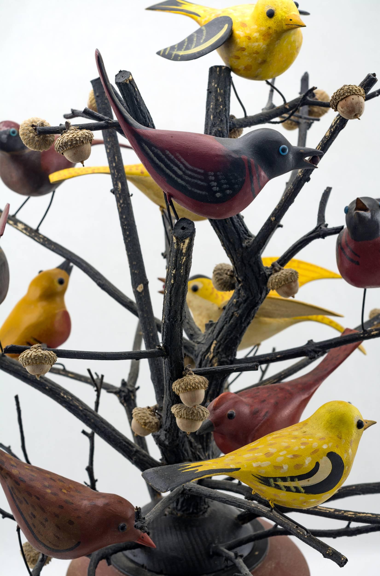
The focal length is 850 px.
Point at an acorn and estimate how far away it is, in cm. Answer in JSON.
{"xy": [74, 144], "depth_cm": 46.1}
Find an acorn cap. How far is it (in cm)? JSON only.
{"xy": [190, 412], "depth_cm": 49.8}
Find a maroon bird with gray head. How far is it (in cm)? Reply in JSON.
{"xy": [209, 160], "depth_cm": 45.3}
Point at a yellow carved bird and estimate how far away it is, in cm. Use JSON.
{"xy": [268, 310], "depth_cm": 64.4}
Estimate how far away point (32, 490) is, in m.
0.503
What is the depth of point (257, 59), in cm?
54.6
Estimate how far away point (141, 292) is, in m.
0.592
